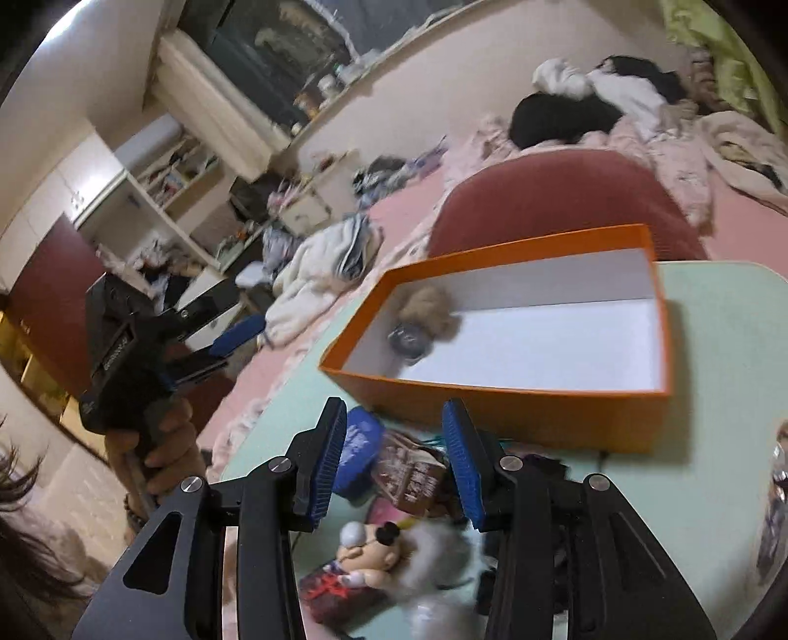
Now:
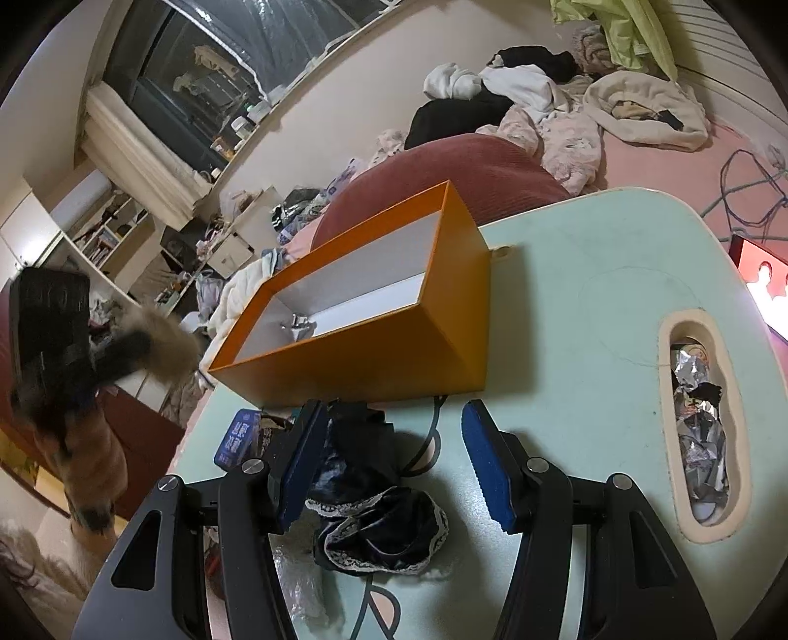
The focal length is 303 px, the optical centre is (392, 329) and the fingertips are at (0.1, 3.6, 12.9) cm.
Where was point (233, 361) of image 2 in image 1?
[347, 365]
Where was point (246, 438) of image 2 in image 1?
[366, 451]
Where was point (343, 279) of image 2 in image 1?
[489, 287]
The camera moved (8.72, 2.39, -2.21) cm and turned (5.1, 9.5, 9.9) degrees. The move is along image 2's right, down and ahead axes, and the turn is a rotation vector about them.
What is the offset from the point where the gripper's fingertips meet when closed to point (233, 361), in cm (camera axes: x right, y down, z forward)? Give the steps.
Same point in image 1: (347, 365)
Lens distortion: too large to triangulate
Estimated depth ≈ 27.3 cm
Right of the camera ≈ -15.9 cm
Down from the camera ≈ 3.2 cm
Offset = (right, down, depth) - fingertips = (-15.9, 3.2, 27.3) - (0.1, 3.6, 12.9) = (-16.0, -0.4, 14.4) cm
Between the fingers? no
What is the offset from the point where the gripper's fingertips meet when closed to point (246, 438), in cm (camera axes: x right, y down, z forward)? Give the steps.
Same point in image 1: (366, 451)
Lens distortion: too large to triangulate
Estimated depth ≈ 22.2 cm
Right of the camera ≈ -12.2 cm
Down from the camera ≈ 9.2 cm
Offset = (right, down, depth) - fingertips = (-12.2, 9.2, 22.2) - (0.1, 3.6, 12.9) = (-12.3, 5.6, 9.3) cm
Between the fingers? no
